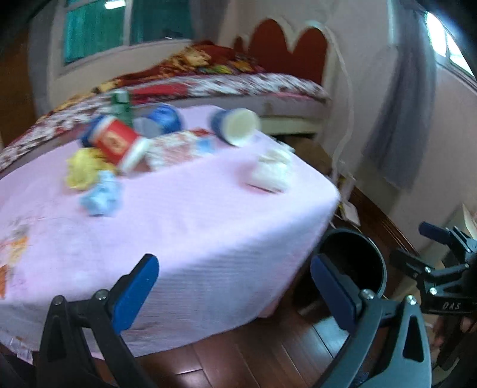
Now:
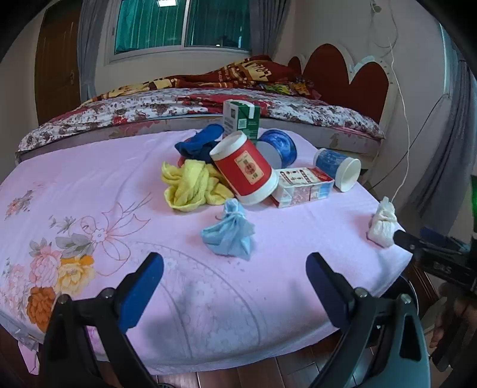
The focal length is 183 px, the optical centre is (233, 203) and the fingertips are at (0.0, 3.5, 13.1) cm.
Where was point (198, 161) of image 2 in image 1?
[87, 148]
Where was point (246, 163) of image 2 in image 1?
[111, 139]
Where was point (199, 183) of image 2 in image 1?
[84, 165]
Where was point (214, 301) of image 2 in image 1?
[79, 250]
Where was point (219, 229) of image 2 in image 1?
[90, 196]
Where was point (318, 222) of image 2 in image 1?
[191, 177]
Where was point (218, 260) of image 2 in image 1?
[90, 220]
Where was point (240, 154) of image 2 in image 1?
[106, 132]
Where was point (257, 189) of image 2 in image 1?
[124, 158]
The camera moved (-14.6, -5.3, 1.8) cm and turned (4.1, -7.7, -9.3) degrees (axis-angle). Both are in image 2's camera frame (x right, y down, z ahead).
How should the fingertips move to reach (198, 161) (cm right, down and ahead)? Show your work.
Match in image 1: (87, 148)
Lens distortion: too large to triangulate
Depth: about 23.6 cm
Right of the camera: about -4.6 cm
Down from the camera: about -5.6 cm
Offset = (right, down, depth) - fingertips = (-4.6, -5.6, 23.6) - (0.0, 3.5, 13.1) = (-4.6, -9.1, 10.5) cm
If I closed now, would that point be between the fingertips? no
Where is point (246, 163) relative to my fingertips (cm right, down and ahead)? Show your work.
Match in image 1: (111, 139)
Lens distortion: too large to triangulate
Depth: about 21.6 cm
Right of the camera = (x - centre x) * depth / focal length = (246 - 233) * 21.6 / 183 = 1.5 cm
Down from the camera = (y - centre y) * depth / focal length = (163 - 203) * 21.6 / 183 = -4.7 cm
Offset = (right, down, depth) - fingertips = (1.5, -4.7, 21.6) - (0.0, 3.5, 13.1) = (1.5, -8.2, 8.5) cm
If I closed now, would that point be between the fingertips? no
